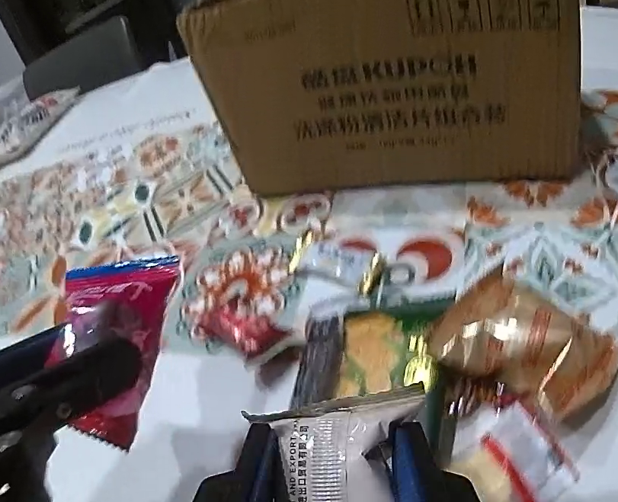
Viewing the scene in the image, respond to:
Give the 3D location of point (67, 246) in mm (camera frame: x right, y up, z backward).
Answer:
(-236, 10, -417)

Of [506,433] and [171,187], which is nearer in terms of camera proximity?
[506,433]

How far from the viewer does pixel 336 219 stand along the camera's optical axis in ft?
1.03

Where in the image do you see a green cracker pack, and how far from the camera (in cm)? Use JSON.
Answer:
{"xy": [381, 341], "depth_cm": 19.8}

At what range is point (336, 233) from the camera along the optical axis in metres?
0.30

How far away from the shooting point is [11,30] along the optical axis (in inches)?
63.40

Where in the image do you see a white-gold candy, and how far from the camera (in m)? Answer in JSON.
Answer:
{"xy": [339, 266], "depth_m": 0.270}

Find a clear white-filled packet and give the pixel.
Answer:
(339, 494)

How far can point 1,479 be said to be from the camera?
71mm

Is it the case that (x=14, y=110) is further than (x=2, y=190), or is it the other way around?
(x=14, y=110)

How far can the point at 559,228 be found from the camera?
25.3 cm

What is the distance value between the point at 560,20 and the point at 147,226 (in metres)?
0.34

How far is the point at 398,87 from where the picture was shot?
0.859ft

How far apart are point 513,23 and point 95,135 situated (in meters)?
0.60

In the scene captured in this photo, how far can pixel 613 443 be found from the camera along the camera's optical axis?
158mm

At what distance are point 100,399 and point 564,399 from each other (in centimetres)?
16.5

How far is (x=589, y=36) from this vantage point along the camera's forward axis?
1.475ft

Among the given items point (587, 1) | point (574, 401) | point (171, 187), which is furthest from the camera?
point (587, 1)

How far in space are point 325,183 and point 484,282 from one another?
15.9 cm

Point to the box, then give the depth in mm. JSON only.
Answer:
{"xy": [389, 68], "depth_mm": 254}

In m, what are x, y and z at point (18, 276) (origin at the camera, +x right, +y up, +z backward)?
(-0.297, -0.017, -0.415)

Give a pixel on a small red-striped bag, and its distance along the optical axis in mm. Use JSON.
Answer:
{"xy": [517, 455], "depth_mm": 162}

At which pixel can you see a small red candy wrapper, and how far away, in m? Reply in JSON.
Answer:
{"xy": [244, 330], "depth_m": 0.244}
